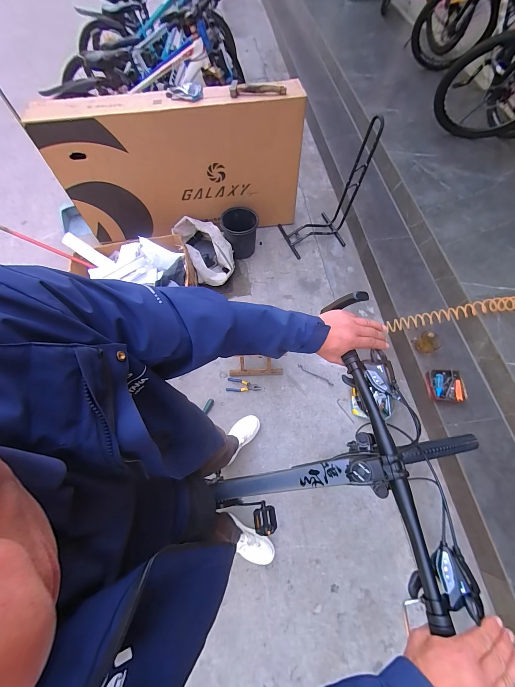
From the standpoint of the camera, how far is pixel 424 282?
63.02 inches

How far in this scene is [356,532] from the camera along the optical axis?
1.235 m

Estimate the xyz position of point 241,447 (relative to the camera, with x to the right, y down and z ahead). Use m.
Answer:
(-0.079, 0.518, 1.371)

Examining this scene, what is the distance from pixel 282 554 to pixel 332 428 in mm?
595

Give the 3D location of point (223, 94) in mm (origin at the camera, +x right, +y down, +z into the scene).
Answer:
(-172, -1253, 1380)

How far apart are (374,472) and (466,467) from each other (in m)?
1.083

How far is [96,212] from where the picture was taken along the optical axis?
1.742 meters

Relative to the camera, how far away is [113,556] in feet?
0.961

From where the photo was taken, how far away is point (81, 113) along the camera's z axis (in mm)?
1315

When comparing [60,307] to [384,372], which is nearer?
[60,307]

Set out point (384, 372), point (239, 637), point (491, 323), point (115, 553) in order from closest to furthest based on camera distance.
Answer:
point (115, 553) < point (384, 372) < point (239, 637) < point (491, 323)

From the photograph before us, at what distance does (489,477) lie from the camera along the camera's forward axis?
1.174 metres

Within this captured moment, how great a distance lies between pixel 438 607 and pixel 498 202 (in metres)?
2.129

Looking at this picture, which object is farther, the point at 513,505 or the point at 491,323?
the point at 491,323

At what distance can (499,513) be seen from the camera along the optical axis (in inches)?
43.71

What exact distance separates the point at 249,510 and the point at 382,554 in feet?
1.987

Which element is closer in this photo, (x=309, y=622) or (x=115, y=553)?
(x=115, y=553)

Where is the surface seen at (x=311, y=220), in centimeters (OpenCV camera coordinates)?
(40.4, -92.0, 206.0)

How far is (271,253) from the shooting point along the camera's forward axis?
192.6 cm

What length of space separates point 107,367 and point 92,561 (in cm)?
18.2

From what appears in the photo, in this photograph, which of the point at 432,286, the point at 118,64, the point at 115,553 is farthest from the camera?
the point at 118,64

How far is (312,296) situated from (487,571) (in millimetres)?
1479

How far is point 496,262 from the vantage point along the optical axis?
144.5 centimetres
